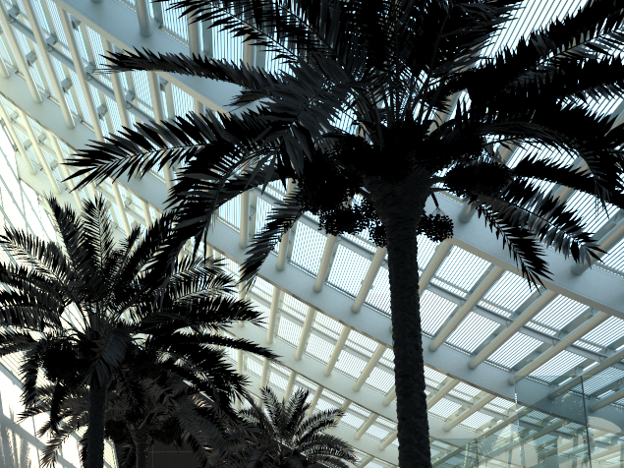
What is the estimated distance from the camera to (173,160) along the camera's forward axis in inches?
288

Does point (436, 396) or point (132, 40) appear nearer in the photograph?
point (132, 40)

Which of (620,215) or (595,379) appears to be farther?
(620,215)

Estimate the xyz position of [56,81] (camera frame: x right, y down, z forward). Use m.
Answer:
(-5.22, -3.07, 18.32)

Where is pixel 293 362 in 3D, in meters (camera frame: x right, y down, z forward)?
(-0.54, 3.71, 24.61)

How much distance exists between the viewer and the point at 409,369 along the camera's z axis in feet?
21.5

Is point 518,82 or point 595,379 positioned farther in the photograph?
point 518,82

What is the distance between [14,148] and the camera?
26.5 meters

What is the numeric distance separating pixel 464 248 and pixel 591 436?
753 cm

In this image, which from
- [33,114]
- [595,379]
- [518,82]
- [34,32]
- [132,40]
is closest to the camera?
[595,379]

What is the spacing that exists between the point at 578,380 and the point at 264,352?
6.87 meters

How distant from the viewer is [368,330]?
18.8m

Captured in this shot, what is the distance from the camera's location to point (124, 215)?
2307 cm

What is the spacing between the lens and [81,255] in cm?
1180

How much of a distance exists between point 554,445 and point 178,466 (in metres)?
31.5

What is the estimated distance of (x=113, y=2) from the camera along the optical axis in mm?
14196

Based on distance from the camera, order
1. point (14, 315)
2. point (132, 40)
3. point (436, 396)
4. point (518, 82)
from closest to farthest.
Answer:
1. point (518, 82)
2. point (14, 315)
3. point (132, 40)
4. point (436, 396)

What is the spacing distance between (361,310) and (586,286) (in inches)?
267

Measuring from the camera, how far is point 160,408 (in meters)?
16.4

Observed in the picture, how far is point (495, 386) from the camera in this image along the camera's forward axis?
18576 millimetres

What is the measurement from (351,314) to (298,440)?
6.94 m

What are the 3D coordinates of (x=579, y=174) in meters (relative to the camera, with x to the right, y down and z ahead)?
(2.22, -0.49, 7.18)

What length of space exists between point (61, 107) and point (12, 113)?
496 cm
